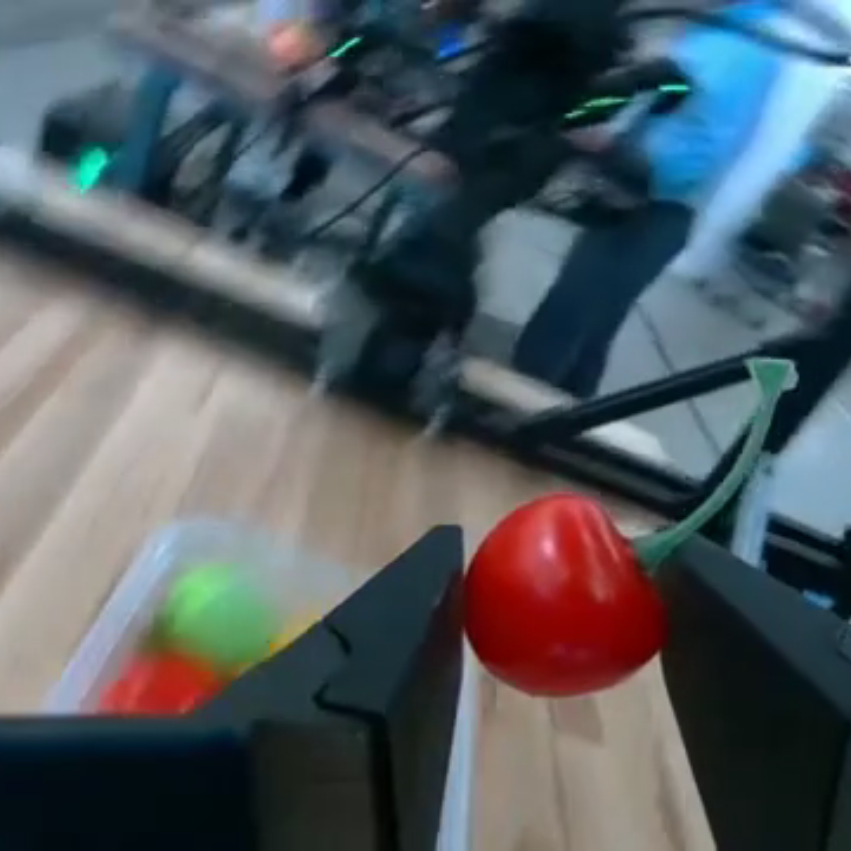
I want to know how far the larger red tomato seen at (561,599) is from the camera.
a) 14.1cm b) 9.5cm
b
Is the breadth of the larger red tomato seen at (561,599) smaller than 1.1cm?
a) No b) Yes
a
